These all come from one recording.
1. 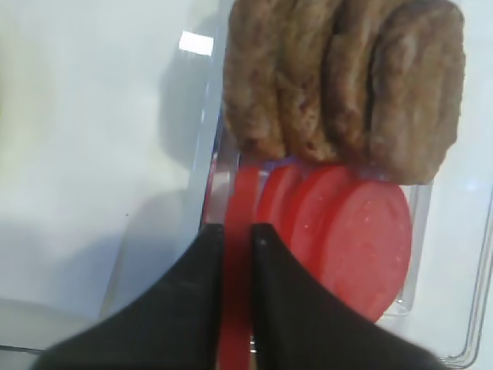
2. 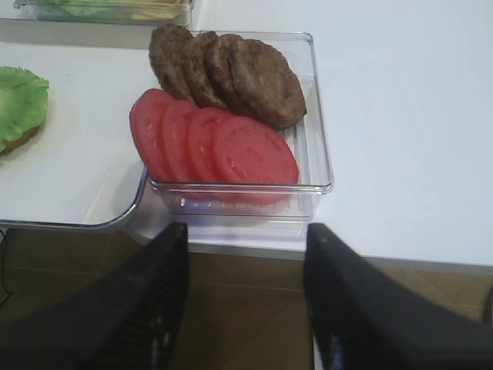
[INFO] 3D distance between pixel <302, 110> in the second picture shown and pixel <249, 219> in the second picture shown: 4.7 inches
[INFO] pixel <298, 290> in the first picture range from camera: 3.2 inches
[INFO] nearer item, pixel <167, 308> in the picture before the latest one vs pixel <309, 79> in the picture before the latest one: Pixel <167, 308> in the picture before the latest one
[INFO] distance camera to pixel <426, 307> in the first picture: 10.2 inches
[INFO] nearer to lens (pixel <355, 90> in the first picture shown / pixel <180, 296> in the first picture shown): Pixel <180, 296> in the first picture shown
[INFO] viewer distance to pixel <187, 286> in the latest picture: 4.6 inches
